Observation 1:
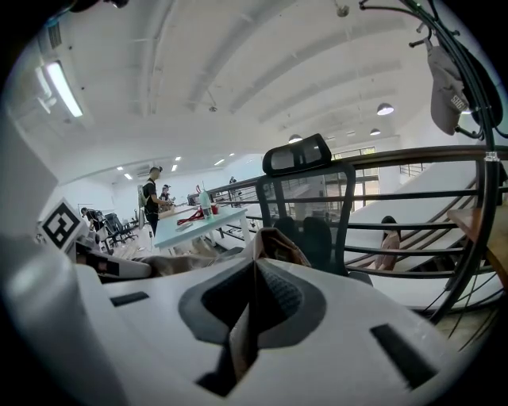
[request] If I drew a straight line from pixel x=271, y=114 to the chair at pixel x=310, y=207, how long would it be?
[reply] 4.45 m
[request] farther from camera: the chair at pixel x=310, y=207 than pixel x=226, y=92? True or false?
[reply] False
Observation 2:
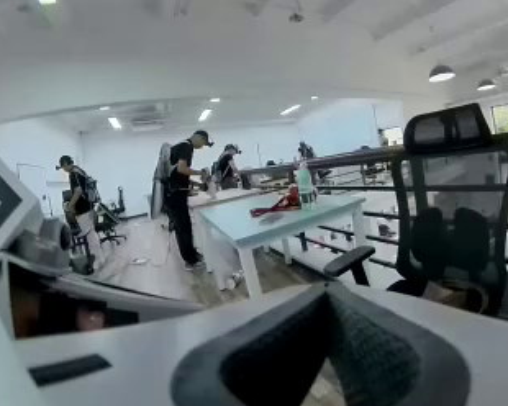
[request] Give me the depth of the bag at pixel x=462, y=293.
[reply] 0.57 m
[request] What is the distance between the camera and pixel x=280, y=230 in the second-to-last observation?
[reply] 0.62 m
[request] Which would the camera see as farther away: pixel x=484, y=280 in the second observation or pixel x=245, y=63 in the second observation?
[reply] Pixel x=245, y=63 in the second observation
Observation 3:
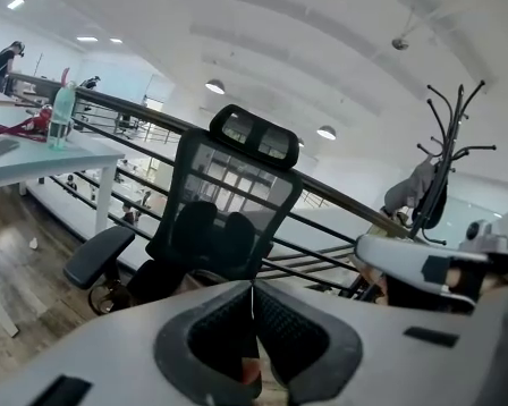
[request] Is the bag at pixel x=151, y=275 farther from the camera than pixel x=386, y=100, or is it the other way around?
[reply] Pixel x=386, y=100
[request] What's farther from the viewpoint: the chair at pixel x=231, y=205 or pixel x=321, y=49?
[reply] Pixel x=321, y=49
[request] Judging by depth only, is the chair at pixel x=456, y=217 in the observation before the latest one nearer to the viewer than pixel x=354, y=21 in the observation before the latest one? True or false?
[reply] True
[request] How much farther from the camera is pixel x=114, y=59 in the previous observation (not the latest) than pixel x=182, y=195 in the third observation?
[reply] 2.34 m
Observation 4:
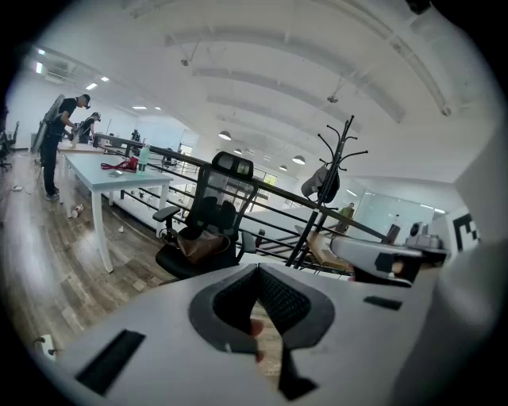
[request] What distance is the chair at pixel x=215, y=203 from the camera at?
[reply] 0.95 m
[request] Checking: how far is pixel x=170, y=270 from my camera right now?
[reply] 0.53 m
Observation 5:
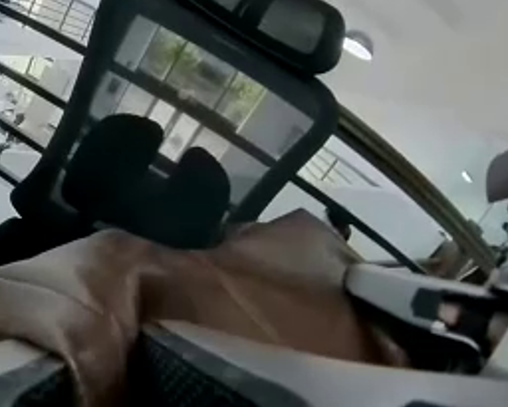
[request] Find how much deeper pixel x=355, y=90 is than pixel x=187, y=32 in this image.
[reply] 4.06 m
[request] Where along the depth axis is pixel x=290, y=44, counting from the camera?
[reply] 0.56 m
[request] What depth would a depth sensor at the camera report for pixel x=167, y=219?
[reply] 0.57 m
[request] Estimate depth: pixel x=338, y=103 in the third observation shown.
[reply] 3.63 m
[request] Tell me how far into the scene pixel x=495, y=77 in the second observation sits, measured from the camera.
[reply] 3.15 m
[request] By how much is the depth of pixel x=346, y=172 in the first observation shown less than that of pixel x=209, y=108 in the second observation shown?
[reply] 4.77 m
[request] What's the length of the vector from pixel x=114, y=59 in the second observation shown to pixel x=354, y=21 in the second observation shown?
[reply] 3.99 m
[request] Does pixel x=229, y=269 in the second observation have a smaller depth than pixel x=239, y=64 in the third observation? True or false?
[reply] True
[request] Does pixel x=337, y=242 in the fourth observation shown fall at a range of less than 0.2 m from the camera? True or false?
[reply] True
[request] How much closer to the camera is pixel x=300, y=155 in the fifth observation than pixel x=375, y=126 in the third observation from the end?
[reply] 3.05 m
